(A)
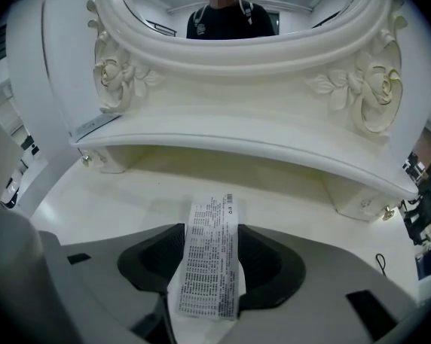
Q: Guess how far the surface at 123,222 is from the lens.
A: 12.3cm
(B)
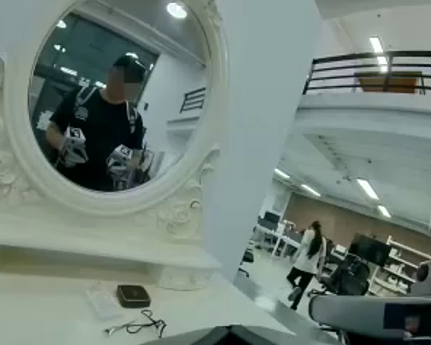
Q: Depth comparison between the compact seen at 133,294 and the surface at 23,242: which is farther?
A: the compact seen at 133,294
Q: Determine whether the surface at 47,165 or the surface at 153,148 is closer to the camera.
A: the surface at 47,165
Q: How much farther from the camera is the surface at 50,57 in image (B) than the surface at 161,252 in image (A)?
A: 37.0cm
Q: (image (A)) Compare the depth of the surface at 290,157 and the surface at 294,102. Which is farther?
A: the surface at 294,102
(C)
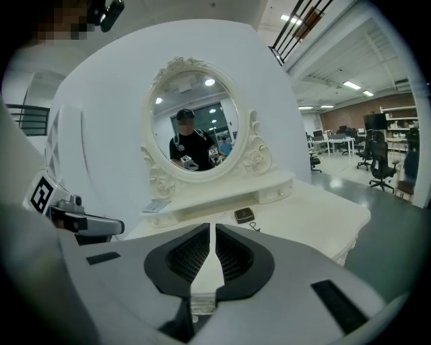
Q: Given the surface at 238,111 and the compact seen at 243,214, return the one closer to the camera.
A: the compact seen at 243,214
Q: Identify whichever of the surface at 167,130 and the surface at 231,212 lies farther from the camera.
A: the surface at 167,130
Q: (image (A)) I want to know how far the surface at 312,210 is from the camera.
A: 13.0cm
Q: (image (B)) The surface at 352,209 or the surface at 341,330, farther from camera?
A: the surface at 352,209
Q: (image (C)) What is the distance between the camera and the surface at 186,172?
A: 49.3cm
